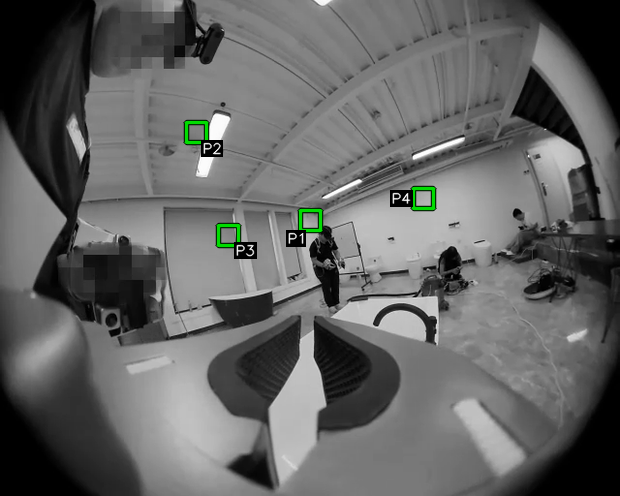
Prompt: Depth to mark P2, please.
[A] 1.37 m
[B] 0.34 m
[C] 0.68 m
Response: A

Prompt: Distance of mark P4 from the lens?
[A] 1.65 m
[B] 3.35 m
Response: B

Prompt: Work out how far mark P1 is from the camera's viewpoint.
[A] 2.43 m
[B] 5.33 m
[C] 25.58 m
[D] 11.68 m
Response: B

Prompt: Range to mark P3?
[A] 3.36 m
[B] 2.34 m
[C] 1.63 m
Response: A

